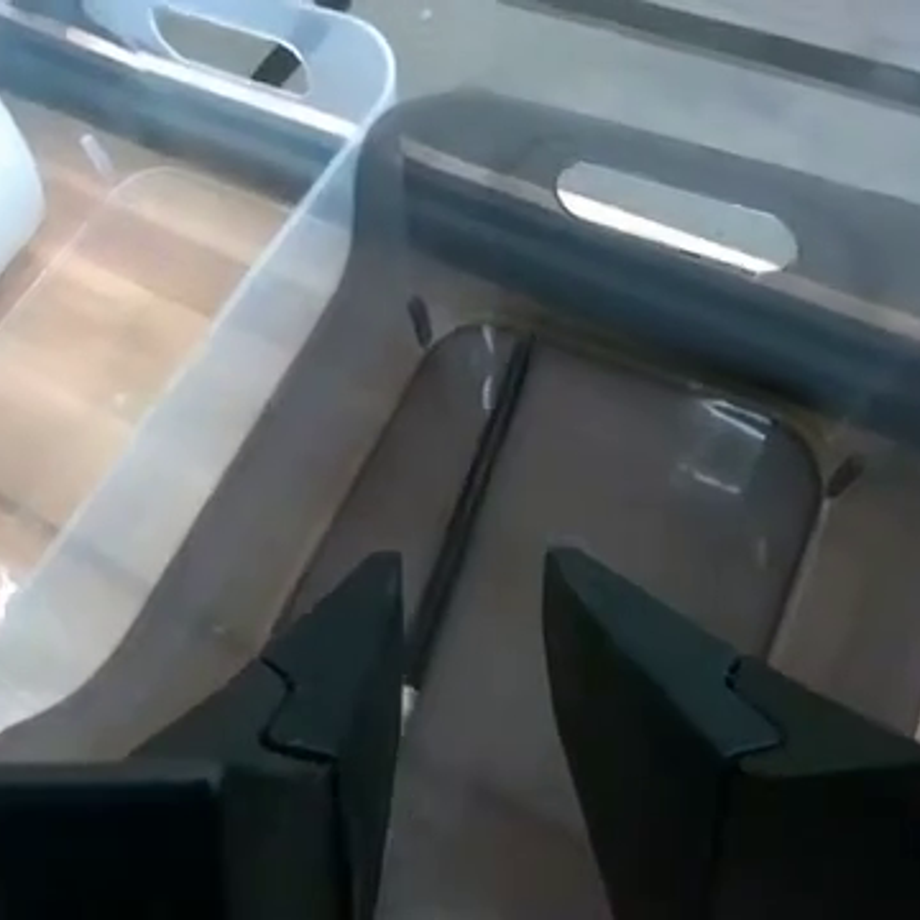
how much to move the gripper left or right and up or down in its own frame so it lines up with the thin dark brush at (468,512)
Right: 1 cm, down: 4 cm
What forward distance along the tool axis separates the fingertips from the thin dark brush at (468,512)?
About 12 cm
